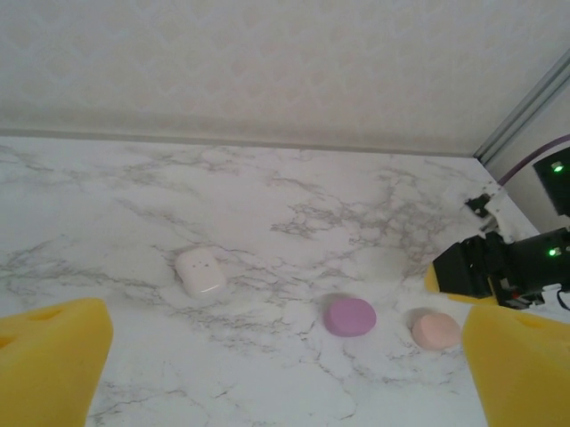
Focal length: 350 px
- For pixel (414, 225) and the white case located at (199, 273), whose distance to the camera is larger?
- Pixel (414, 225).
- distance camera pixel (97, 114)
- 49.3 cm.
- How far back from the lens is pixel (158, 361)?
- 33.1 cm.
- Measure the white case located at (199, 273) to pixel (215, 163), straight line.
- 20.7 cm.
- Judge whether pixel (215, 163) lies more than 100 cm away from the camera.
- No.
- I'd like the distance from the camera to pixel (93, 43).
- 41.8 cm.
